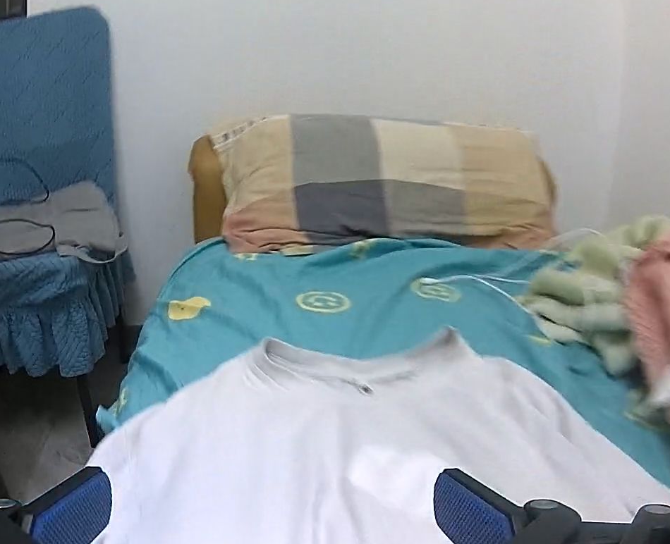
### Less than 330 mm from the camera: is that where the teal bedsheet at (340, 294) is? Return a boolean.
False

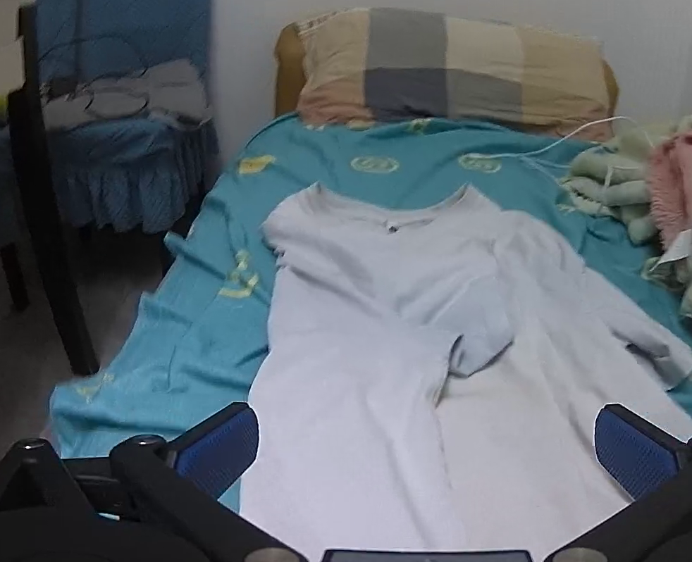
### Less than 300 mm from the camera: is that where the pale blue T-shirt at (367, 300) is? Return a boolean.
False

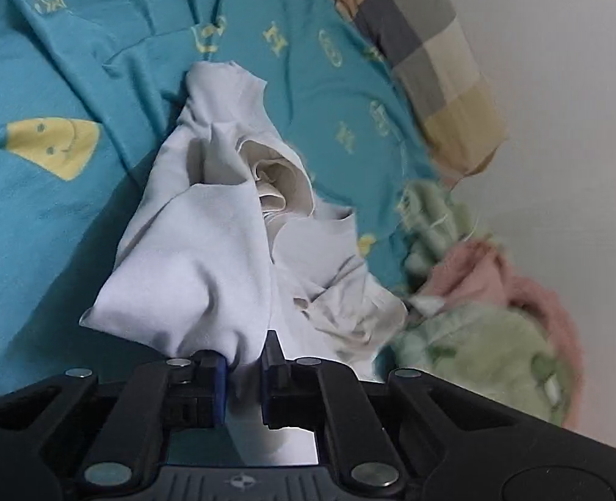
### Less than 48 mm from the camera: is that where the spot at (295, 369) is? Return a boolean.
False

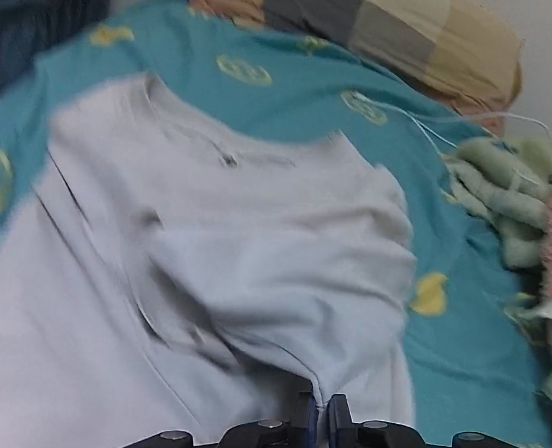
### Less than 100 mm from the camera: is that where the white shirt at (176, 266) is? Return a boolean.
False

